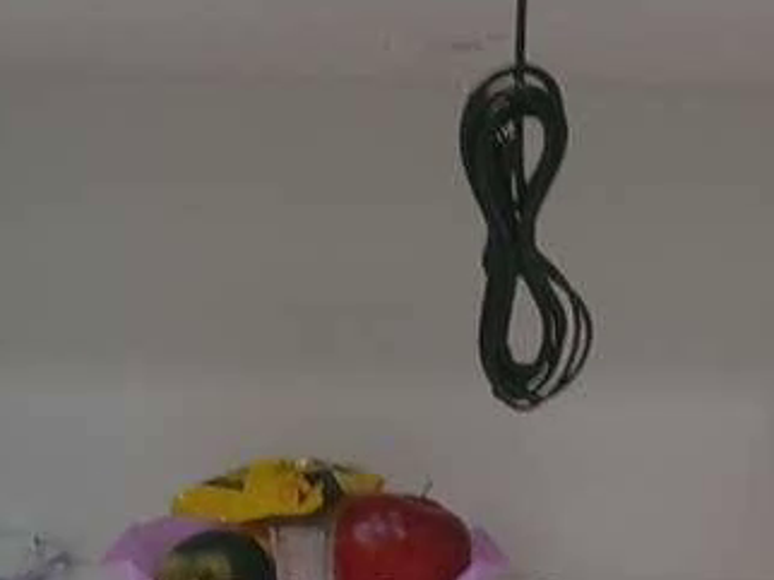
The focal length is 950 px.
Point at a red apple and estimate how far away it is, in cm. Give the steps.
Location: (400, 545)
Opposite edges: (330, 554), (471, 543)
Apparent size = sqrt((471 - 330)^2 + (554 - 543)^2) = 141 px
Actual size: about 7.8 cm
Depth = focal length * actual size / apparent size = 950 * 7.8 / 141 = 52.6 cm
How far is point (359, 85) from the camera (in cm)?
60.2
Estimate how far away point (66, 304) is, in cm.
63.0
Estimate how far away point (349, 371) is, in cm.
63.1
